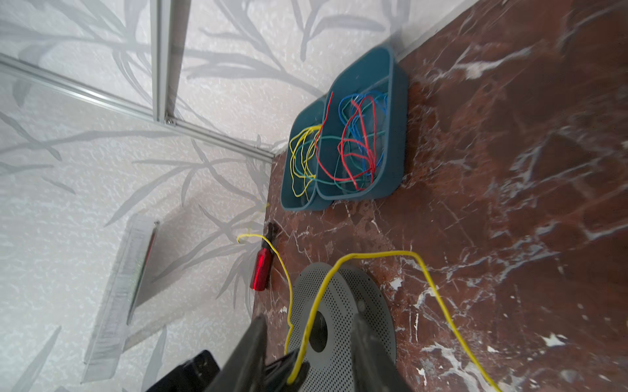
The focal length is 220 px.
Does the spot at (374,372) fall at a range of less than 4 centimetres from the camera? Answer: Nope.
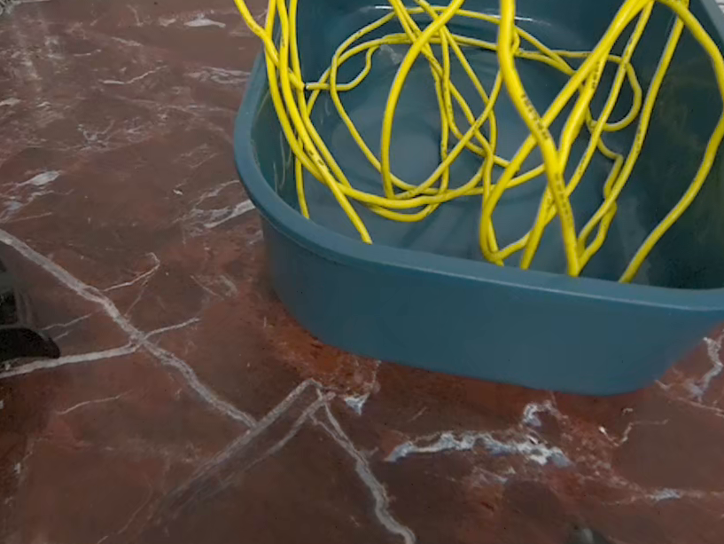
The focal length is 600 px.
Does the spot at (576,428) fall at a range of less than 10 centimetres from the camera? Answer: Nope.
